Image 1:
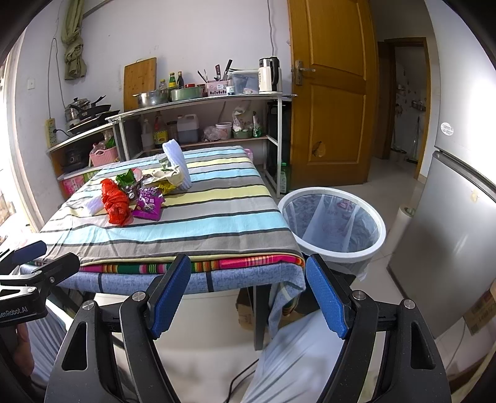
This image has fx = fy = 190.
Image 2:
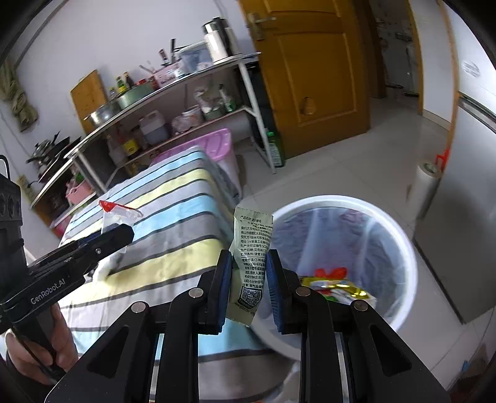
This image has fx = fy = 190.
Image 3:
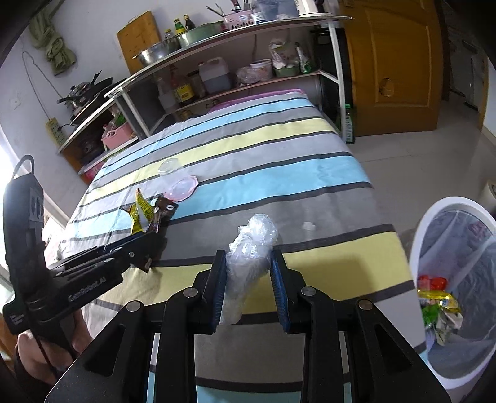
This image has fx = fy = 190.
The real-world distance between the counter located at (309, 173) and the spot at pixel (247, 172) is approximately 7.1 cm.
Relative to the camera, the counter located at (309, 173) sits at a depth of 18.7 cm.
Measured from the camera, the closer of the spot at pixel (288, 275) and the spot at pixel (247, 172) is the spot at pixel (288, 275).
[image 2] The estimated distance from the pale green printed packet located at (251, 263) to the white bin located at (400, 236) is 22.9 cm.
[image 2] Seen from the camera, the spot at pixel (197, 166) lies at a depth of 41.5 cm.
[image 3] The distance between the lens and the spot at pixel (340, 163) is 18.4 cm.
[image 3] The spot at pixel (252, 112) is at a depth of 32.9 cm.
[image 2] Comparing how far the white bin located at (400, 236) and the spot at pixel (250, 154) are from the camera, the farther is the spot at pixel (250, 154).
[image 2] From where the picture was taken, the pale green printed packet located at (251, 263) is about 11.3 cm away.
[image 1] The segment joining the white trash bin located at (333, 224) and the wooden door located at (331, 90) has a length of 114.5 cm.
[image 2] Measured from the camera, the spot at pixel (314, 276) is 35.3 cm away.
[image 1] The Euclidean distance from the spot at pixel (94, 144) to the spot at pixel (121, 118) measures 33.4 cm.
